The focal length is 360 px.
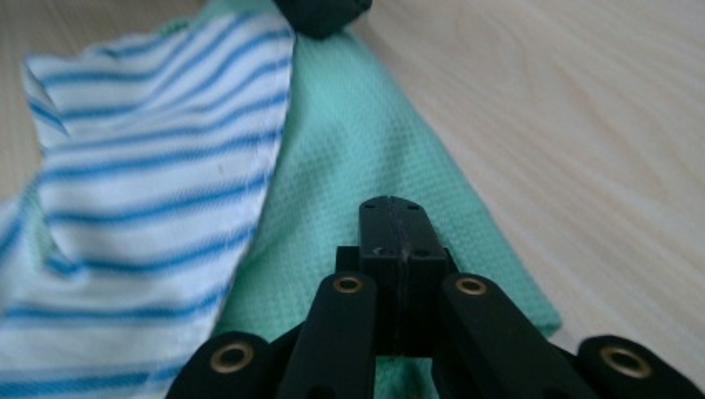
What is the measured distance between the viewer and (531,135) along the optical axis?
14.0 cm

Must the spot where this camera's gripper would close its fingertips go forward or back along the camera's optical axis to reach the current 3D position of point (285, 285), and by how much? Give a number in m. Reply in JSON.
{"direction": "back", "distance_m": 0.022}

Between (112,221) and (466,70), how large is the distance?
143mm

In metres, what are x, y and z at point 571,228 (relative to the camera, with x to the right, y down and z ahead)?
(0.074, 0.010, 0.122)

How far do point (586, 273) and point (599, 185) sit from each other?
0.035 m

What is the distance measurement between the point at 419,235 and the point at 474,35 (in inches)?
5.06

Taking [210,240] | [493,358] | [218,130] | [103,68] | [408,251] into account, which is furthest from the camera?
[103,68]

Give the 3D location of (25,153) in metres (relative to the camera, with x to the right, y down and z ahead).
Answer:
(-0.137, -0.019, 0.151)

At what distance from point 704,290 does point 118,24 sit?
269mm

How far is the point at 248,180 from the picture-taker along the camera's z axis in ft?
0.319

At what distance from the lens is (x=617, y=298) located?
0.111 metres

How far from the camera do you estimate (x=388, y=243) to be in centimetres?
7.6

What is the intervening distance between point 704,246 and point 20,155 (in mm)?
257

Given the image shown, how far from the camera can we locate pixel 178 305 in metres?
0.089

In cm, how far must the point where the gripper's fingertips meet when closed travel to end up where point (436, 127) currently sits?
5.3

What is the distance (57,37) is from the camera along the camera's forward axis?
0.185m

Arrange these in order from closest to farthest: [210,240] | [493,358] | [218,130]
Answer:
[493,358] < [210,240] < [218,130]

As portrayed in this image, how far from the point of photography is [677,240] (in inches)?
4.64

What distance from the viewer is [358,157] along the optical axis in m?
0.097

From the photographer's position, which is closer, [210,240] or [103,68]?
[210,240]

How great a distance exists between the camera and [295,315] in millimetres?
88

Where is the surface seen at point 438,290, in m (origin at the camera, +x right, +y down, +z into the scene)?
(0.017, 0.018, 0.070)

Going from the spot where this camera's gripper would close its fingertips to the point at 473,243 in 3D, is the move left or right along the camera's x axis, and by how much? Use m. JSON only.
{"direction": "right", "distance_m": 0.022}

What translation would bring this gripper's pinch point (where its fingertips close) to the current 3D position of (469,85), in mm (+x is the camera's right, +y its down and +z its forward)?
(41, -55, 41)

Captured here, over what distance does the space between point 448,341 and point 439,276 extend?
0.012 m

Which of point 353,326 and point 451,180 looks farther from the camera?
point 451,180
